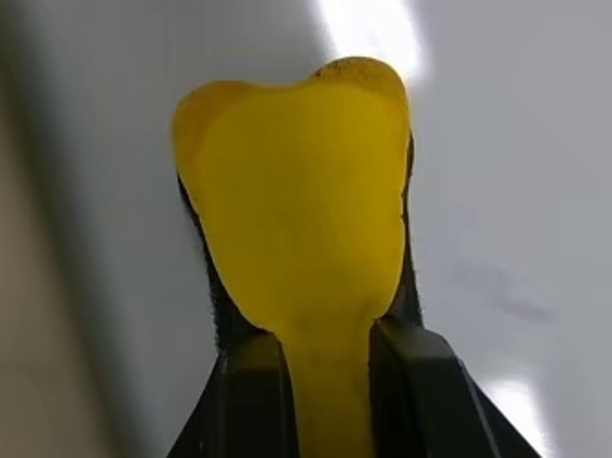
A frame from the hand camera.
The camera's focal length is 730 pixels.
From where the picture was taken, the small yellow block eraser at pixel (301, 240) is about 4 in away.
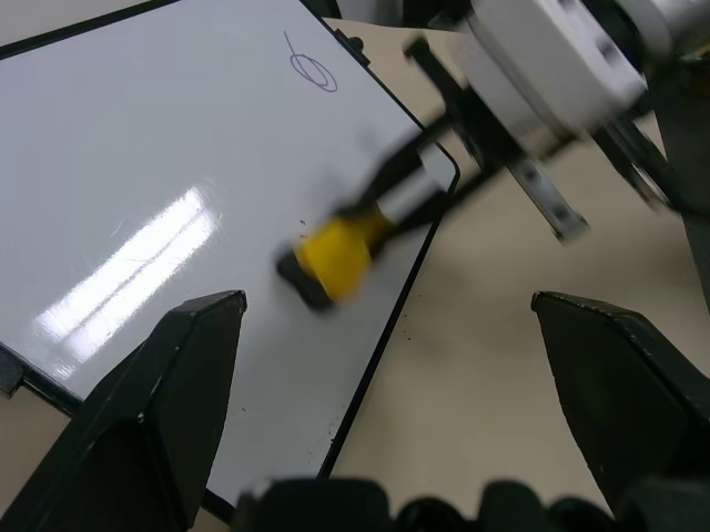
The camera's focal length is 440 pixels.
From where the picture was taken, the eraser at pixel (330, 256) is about 8 in away.
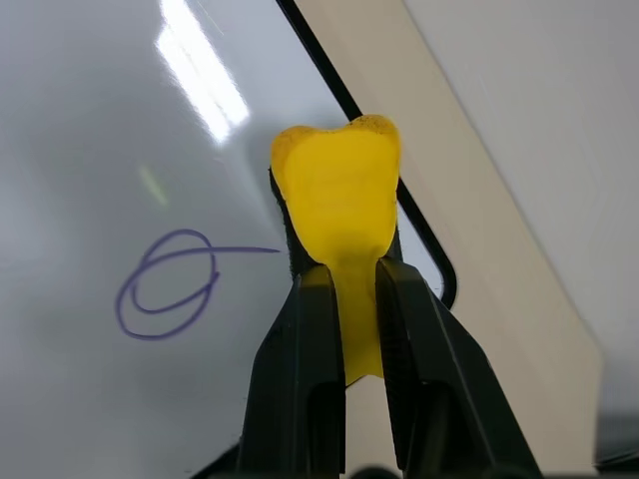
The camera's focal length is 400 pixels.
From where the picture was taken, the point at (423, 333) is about 3 in away.
